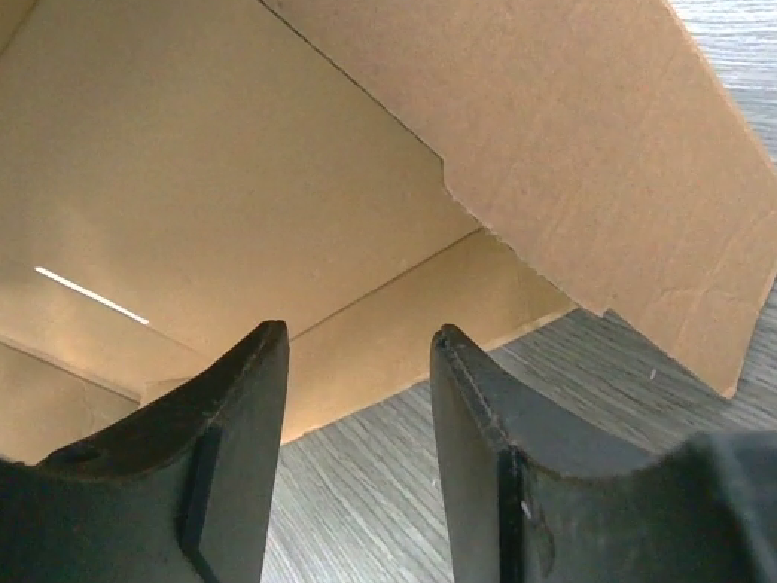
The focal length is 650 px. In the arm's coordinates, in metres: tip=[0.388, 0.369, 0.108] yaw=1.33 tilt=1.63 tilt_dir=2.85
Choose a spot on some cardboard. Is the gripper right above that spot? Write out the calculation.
Cardboard: at (424, 31)
Spot straight below the gripper: (558, 470)
Offset right in the picture ≈ 0.058 m, ignoring height (the point only appears left of the landing spot because of the viewpoint)
Offset up in the picture ≈ 0.003 m
Picture right, in the arm's axes = (cos(yaw), sin(yaw)) = (cos(1.33), sin(1.33)) = (0.238, 0.971)
Picture up, in the arm's axes = (-sin(yaw), cos(yaw)) = (-0.971, 0.238)
Move = offset right × picture right + offset up × picture up = 0.058 × (0.238, 0.971) + 0.003 × (-0.971, 0.238) = (0.011, 0.057) m
Goal = tip + move = (0.388, 0.369) + (0.011, 0.057) = (0.399, 0.426) m
Distance to move = √(0.011² + 0.057²) = 0.058 m
Lined up (within 0.02 m)? 0.058 ≥ 0.02, so no
